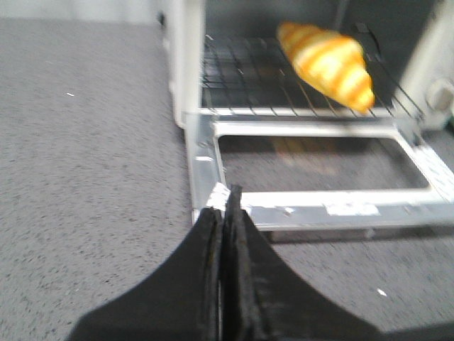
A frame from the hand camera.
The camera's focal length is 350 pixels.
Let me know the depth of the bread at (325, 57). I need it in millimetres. About 380 millimetres from the camera.
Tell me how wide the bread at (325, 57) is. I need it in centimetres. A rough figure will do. roughly 7 centimetres
